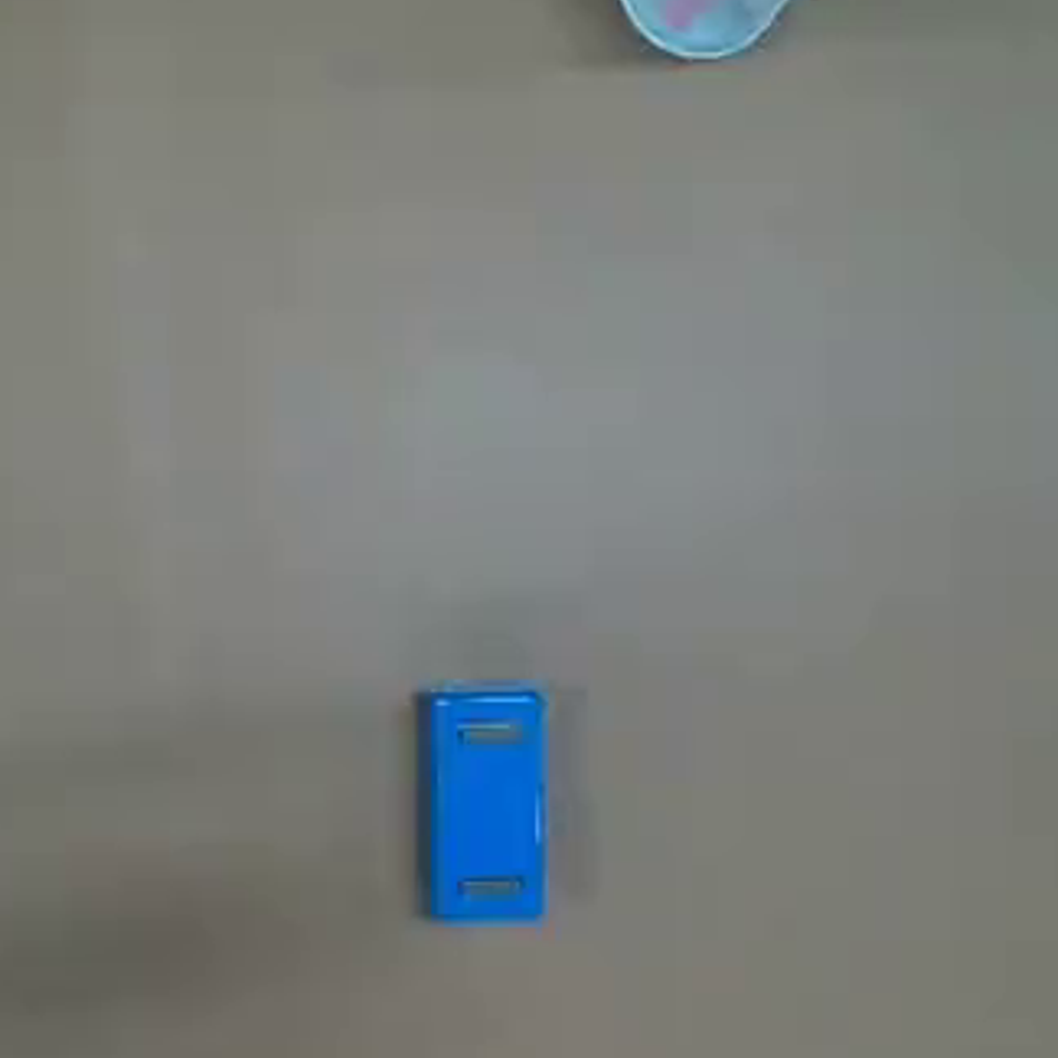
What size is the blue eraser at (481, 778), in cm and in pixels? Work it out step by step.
Real size ≈ 10.8 cm
Endpoints: (481, 690), (481, 919)
Apparent size = 919 - 690 = 229 px
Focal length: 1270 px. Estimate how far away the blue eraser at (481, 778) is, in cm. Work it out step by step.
Distance = focal length × real size / apparent size = 1270 × 10.8 / 229 = 59.9 cm
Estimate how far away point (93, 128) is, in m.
0.577
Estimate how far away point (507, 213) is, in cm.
58.9
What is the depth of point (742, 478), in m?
0.607
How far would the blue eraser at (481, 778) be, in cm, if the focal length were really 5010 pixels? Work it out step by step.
Distance = focal length × real size / apparent size = 5010 × 10.8 / 229 = 236.3 cm
